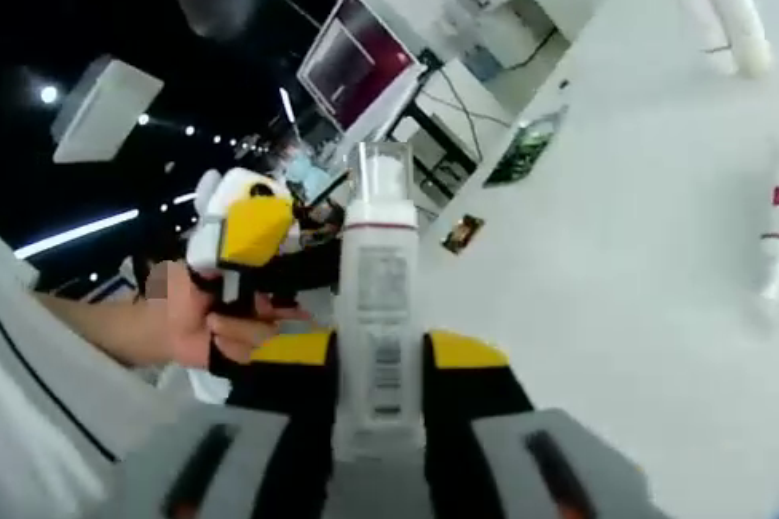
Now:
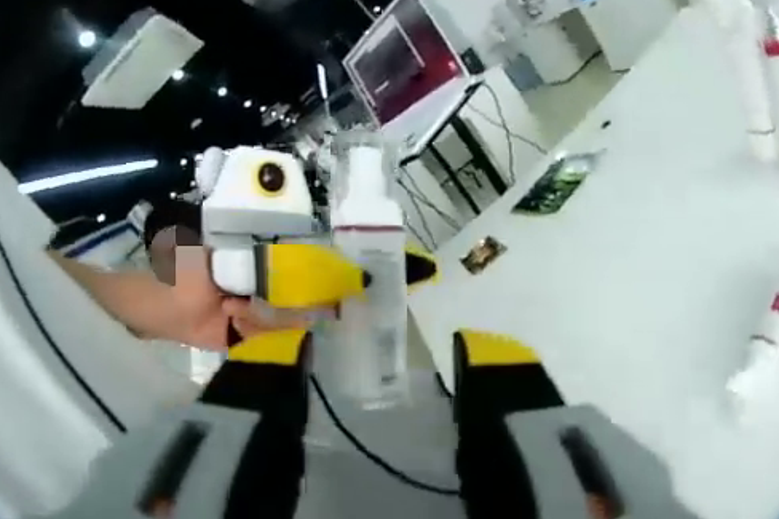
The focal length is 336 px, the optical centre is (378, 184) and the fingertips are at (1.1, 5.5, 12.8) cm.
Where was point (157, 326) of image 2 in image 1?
[143, 351]
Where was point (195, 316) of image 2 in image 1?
[182, 339]
